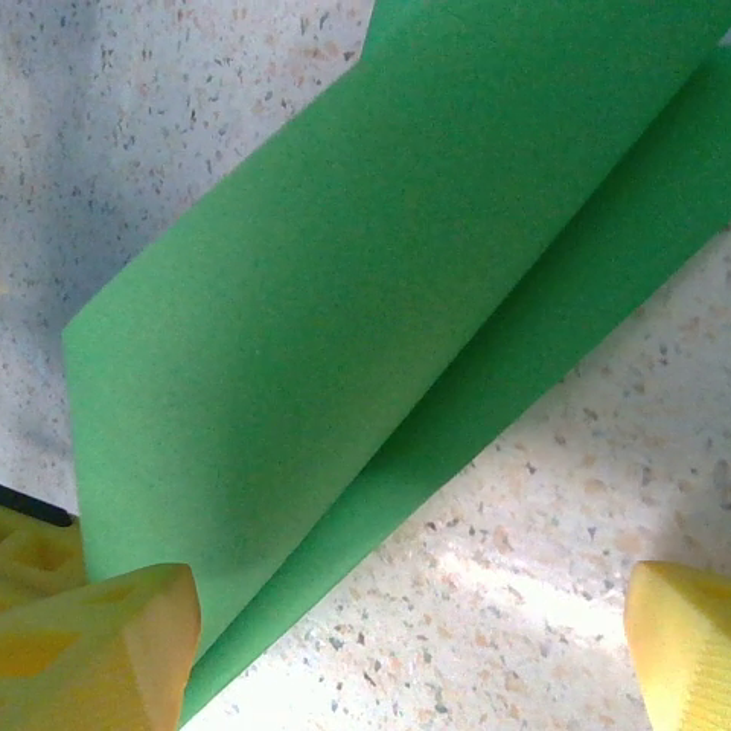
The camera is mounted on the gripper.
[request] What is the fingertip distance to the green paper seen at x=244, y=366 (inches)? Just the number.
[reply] 1.7
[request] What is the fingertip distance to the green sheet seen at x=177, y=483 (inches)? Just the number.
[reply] 1.6
